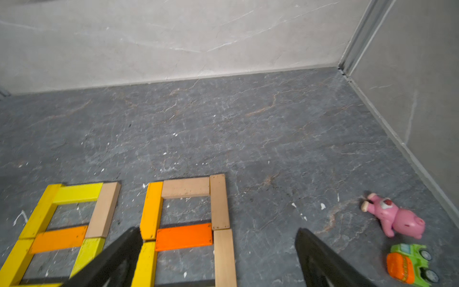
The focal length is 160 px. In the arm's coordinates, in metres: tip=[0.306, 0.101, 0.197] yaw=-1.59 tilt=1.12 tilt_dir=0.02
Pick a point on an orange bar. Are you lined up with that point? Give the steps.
Orange bar: pixel (190, 236)
Going straight down, the gripper lands at: (231, 260)
Error right in the image ≈ -0.064 m
Error up in the image ≈ 0.029 m
Image right, in the arm's axes = (cos(yaw), sin(yaw)) = (cos(-1.59), sin(-1.59)) = (-0.019, -1.000)
Image up, in the arm's axes = (-sin(yaw), cos(yaw)) = (1.000, -0.019)
Move = error right × image right + error up × image up = -0.064 × (-0.019, -1.000) + 0.029 × (1.000, -0.019) = (0.030, 0.063) m
Target = tip + move = (0.306, 0.101) + (0.030, 0.063) = (0.336, 0.164) m
Distance to move = √(0.030² + 0.063²) = 0.070 m
Lined up (within 0.02 m)? 0.070 ≥ 0.02, so no
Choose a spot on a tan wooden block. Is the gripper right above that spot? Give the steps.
Tan wooden block: pixel (185, 187)
Going straight down, the gripper lands at: (231, 260)
Error right in the image ≈ -0.082 m
Error up in the image ≈ 0.103 m
Image right, in the arm's axes = (cos(yaw), sin(yaw)) = (cos(-1.59), sin(-1.59)) = (-0.019, -1.000)
Image up, in the arm's axes = (-sin(yaw), cos(yaw)) = (1.000, -0.019)
Move = error right × image right + error up × image up = -0.082 × (-0.019, -1.000) + 0.103 × (1.000, -0.019) = (0.105, 0.080) m
Target = tip + move = (0.306, 0.101) + (0.105, 0.080) = (0.411, 0.181) m
Distance to move = √(0.105² + 0.080²) = 0.132 m
Lined up (within 0.02 m)? 0.132 ≥ 0.02, so no
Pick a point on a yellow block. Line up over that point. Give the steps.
Yellow block: pixel (85, 192)
Going straight down, the gripper lands at: (231, 260)
Error right in the image ≈ -0.277 m
Error up in the image ≈ 0.099 m
Image right, in the arm's axes = (cos(yaw), sin(yaw)) = (cos(-1.59), sin(-1.59)) = (-0.019, -1.000)
Image up, in the arm's axes = (-sin(yaw), cos(yaw)) = (1.000, -0.019)
Move = error right × image right + error up × image up = -0.277 × (-0.019, -1.000) + 0.099 × (1.000, -0.019) = (0.104, 0.275) m
Target = tip + move = (0.306, 0.101) + (0.104, 0.275) = (0.410, 0.376) m
Distance to move = √(0.104² + 0.275²) = 0.294 m
Lined up before the move (within 0.02 m)? 0.294 ≥ 0.02, so no
